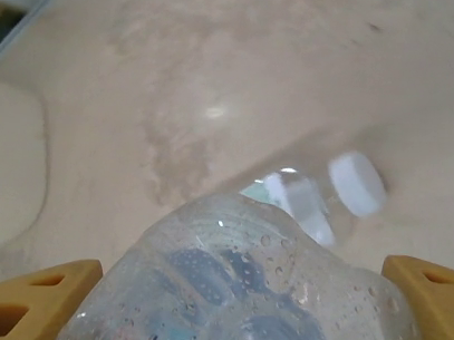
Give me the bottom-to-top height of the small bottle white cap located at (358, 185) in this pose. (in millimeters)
43 millimeters
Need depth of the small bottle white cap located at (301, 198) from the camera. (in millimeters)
297 millimeters
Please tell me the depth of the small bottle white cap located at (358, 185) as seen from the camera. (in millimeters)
266 millimeters
